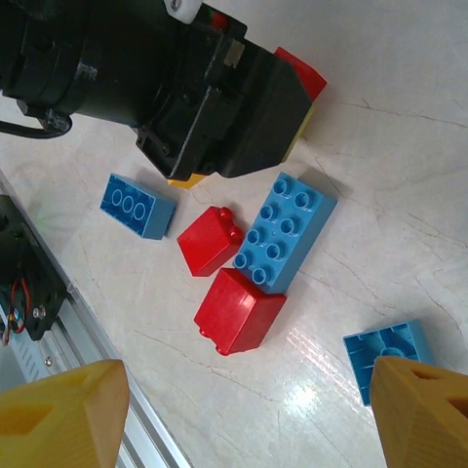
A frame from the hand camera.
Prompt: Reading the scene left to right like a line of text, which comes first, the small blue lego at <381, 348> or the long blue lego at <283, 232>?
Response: the long blue lego

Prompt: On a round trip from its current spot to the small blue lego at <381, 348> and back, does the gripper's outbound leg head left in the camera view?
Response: no

